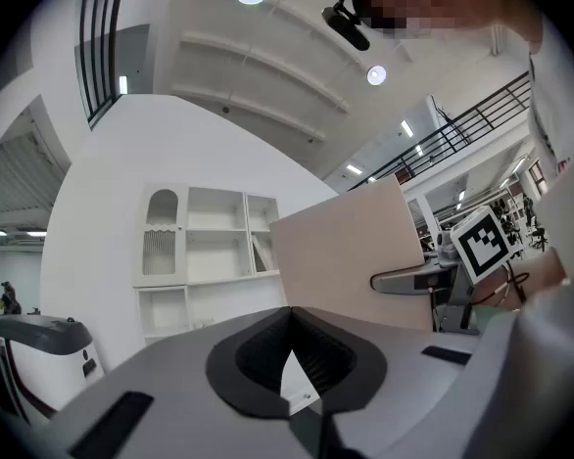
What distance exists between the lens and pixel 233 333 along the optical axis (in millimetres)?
68

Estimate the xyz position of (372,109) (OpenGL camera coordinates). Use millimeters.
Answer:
(2639, 3833, -3506)

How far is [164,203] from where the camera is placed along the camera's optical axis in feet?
2.387

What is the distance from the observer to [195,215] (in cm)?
101.6

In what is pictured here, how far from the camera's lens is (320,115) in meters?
3.876

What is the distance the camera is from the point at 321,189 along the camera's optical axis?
81.39 inches

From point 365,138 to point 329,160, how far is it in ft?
4.765

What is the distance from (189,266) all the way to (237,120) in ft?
14.623

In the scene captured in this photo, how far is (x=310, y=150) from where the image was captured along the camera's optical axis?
184.84 inches

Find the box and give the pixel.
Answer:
[351,258]

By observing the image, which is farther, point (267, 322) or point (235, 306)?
point (235, 306)

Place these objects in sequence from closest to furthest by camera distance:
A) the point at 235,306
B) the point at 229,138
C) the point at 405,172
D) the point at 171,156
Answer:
1. the point at 235,306
2. the point at 171,156
3. the point at 229,138
4. the point at 405,172

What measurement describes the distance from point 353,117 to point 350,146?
3.063 ft

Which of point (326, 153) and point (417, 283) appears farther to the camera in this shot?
point (326, 153)

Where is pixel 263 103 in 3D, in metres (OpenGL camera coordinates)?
(-0.682, 3.605, -3.485)

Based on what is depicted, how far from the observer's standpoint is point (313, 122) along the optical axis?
4031 millimetres

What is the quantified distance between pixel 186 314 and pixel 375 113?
6158mm

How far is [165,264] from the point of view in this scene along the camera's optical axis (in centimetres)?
62.8
